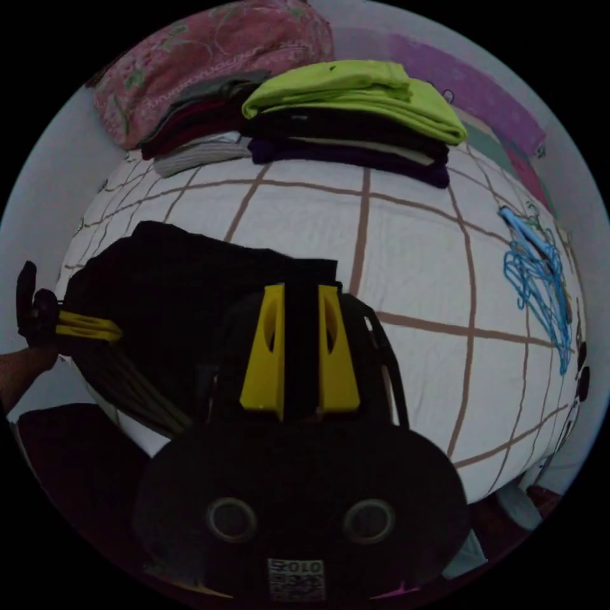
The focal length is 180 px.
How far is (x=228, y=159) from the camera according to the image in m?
0.27

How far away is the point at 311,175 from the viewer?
24.2cm

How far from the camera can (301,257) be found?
207 mm

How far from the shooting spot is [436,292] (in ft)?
0.61

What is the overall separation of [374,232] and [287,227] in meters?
0.11

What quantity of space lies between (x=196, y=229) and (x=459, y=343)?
1.333 feet

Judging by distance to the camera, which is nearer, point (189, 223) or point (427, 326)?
point (427, 326)

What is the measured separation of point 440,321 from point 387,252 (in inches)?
4.23

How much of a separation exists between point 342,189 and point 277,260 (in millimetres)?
156

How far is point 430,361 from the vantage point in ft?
0.56

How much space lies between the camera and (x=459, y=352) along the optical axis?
0.17 meters

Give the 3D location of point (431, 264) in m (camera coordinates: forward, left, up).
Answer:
(0.194, -0.164, 0.061)

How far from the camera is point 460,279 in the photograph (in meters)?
0.19

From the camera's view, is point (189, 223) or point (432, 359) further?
point (189, 223)

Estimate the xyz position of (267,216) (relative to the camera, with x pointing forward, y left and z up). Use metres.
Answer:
(0.225, 0.054, 0.132)

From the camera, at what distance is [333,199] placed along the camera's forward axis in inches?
8.92

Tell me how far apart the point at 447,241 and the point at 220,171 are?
425 mm

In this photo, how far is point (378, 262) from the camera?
19.9 cm

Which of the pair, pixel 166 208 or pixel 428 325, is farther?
pixel 166 208

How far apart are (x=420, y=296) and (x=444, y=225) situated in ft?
0.46

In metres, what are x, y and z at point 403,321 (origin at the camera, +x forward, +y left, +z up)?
(0.183, -0.109, -0.011)
